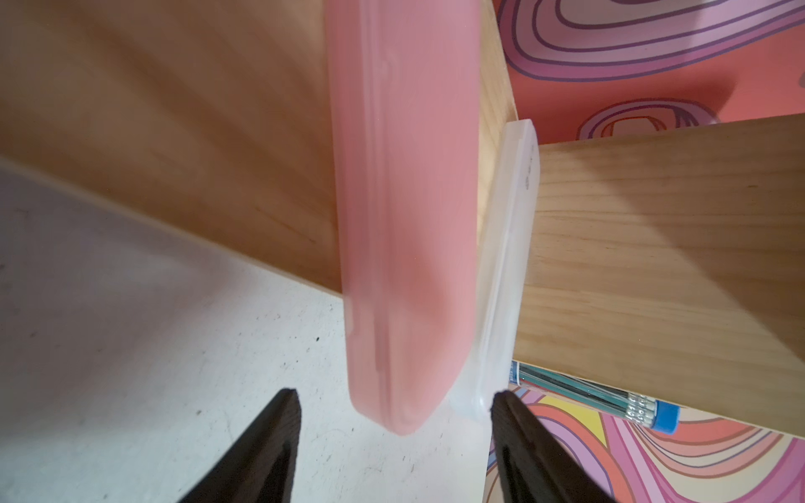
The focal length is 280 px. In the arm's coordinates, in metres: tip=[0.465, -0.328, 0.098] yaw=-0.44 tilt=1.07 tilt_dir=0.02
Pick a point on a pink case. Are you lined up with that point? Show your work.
Pink case: pixel (395, 343)
Going straight down, the gripper lands at: (404, 405)
Gap right in the image ≈ -0.008 m
Gap up in the image ≈ 0.023 m
Image right, in the arm's axes = (cos(yaw), sin(yaw)) = (cos(-0.44), sin(-0.44)) = (0.905, -0.426)
Image up, in the arm's axes = (-sin(yaw), cos(yaw)) = (0.426, 0.905)
Move = gap right * image right + gap up * image up = -0.008 * (0.905, -0.426) + 0.023 * (0.426, 0.905) = (0.003, 0.024) m
Target = tip + move = (0.465, -0.328) + (0.003, 0.024) = (0.468, -0.304) m
Distance to move = sqrt(0.003^2 + 0.024^2) = 0.024 m
Lined up (within 0.02 m)? 0.024 >= 0.02, so no
